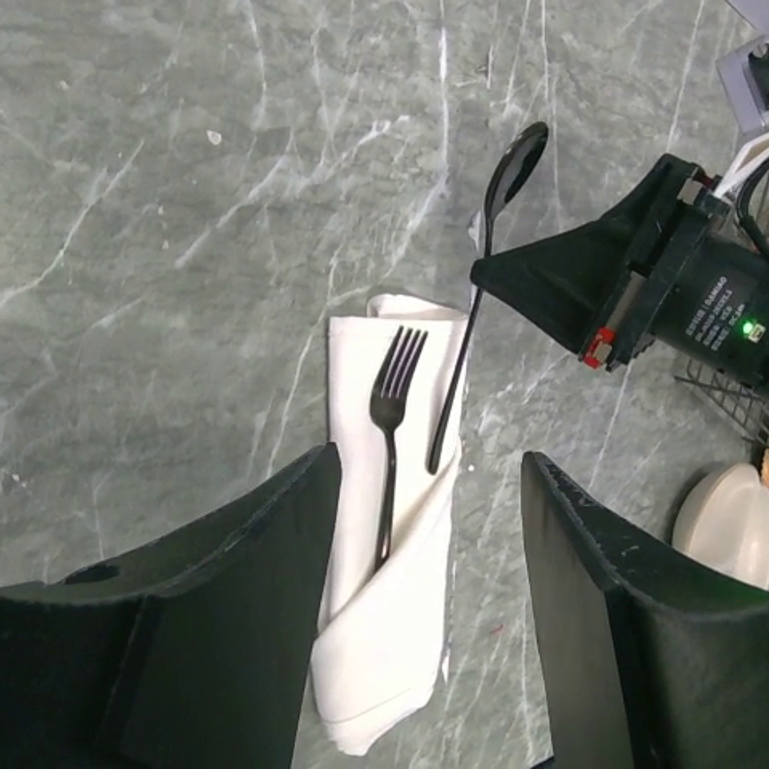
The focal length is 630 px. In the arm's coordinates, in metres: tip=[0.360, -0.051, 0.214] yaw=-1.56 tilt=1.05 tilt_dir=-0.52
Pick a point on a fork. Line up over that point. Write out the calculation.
Fork: pixel (393, 383)
Going straight down, the gripper lands at: (164, 411)
Error right in the image ≈ 0.124 m
Error up in the image ≈ 0.013 m
Image right, in the arm's axes = (cos(yaw), sin(yaw)) = (cos(-1.56), sin(-1.56)) = (0.011, -1.000)
Image up, in the arm's axes = (-sin(yaw), cos(yaw)) = (1.000, 0.011)
Move = error right * image right + error up * image up = 0.124 * (0.011, -1.000) + 0.013 * (1.000, 0.011) = (0.014, -0.124) m
Target = tip + move = (0.360, -0.051) + (0.014, -0.124) = (0.374, -0.175) m
Distance to move = sqrt(0.014^2 + (-0.124)^2) = 0.125 m
Lined up to begin with (within 0.02 m)? 0.125 >= 0.02, so no
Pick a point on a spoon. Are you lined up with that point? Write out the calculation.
Spoon: pixel (521, 159)
Going straight down, the gripper lands at: (164, 411)
Error right in the image ≈ 0.158 m
Error up in the image ≈ 0.134 m
Image right, in the arm's axes = (cos(yaw), sin(yaw)) = (cos(-1.56), sin(-1.56)) = (0.011, -1.000)
Image up, in the arm's axes = (-sin(yaw), cos(yaw)) = (1.000, 0.011)
Move = error right * image right + error up * image up = 0.158 * (0.011, -1.000) + 0.134 * (1.000, 0.011) = (0.136, -0.157) m
Target = tip + move = (0.360, -0.051) + (0.136, -0.157) = (0.496, -0.208) m
Distance to move = sqrt(0.136^2 + (-0.157)^2) = 0.208 m
Lined up (within 0.02 m)? 0.208 >= 0.02, so no
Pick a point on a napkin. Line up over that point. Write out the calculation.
Napkin: pixel (378, 649)
Going straight down, the gripper lands at: (164, 411)
Error right in the image ≈ 0.111 m
Error up in the image ≈ -0.143 m
Image right, in the arm's axes = (cos(yaw), sin(yaw)) = (cos(-1.56), sin(-1.56)) = (0.011, -1.000)
Image up, in the arm's axes = (-sin(yaw), cos(yaw)) = (1.000, 0.011)
Move = error right * image right + error up * image up = 0.111 * (0.011, -1.000) + (-0.143) * (1.000, 0.011) = (-0.142, -0.113) m
Target = tip + move = (0.360, -0.051) + (-0.142, -0.113) = (0.218, -0.164) m
Distance to move = sqrt((-0.142)^2 + (-0.113)^2) = 0.181 m
Lined up to begin with (within 0.02 m)? 0.181 >= 0.02, so no
